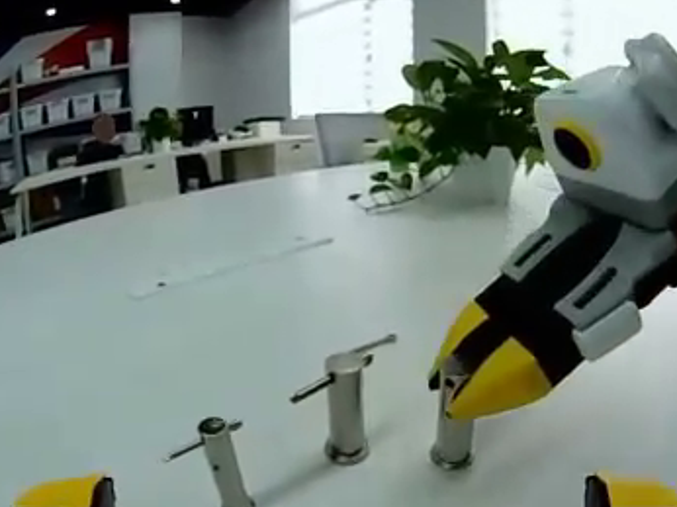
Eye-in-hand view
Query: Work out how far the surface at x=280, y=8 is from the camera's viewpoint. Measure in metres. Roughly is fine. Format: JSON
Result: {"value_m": 4.3}
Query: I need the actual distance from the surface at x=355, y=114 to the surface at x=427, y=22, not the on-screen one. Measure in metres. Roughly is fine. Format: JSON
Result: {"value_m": 1.6}
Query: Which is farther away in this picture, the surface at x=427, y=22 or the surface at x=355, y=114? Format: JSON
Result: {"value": "surface at x=427, y=22"}
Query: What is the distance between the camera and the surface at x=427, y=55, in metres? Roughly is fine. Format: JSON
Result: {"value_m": 2.8}
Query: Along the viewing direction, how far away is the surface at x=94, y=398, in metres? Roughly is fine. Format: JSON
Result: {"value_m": 0.3}
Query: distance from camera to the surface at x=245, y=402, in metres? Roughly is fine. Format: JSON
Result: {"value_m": 0.3}
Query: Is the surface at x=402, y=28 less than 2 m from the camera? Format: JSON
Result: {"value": false}
